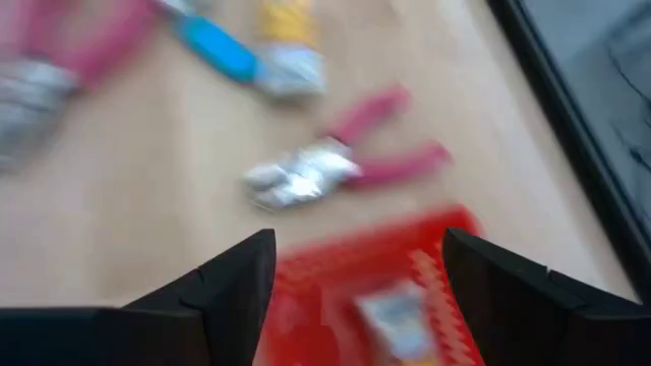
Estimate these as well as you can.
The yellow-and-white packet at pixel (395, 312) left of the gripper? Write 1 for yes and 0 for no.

0

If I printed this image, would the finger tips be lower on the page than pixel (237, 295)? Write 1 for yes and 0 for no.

0

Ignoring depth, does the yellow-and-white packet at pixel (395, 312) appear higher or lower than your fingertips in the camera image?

lower

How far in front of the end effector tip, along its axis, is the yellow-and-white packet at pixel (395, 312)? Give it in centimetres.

4.4 centimetres

